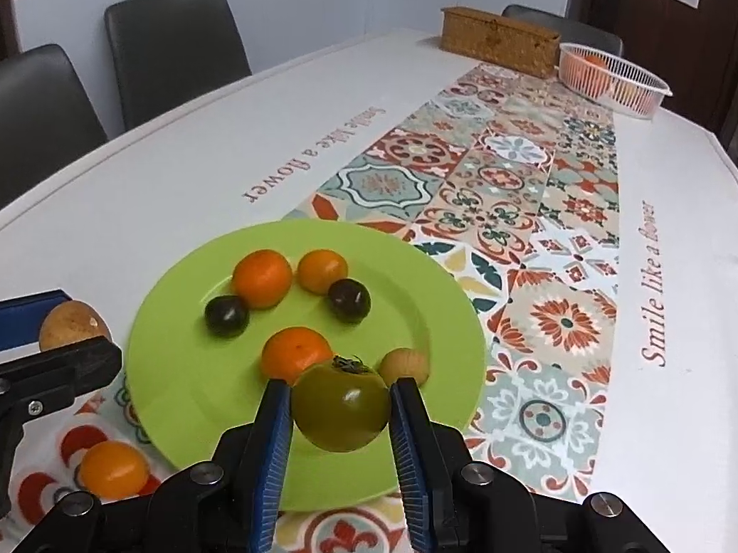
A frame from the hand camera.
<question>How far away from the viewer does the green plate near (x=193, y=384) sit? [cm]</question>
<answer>approx. 24.4cm</answer>
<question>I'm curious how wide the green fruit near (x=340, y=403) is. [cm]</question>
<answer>approx. 2.5cm</answer>
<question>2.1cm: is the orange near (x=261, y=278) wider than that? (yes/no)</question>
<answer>yes</answer>
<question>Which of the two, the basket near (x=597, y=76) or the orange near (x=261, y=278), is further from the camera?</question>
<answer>the basket</answer>
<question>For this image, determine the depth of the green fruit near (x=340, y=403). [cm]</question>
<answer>approx. 10.8cm</answer>
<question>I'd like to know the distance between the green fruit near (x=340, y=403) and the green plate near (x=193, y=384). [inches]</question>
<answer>approx. 6.5in</answer>
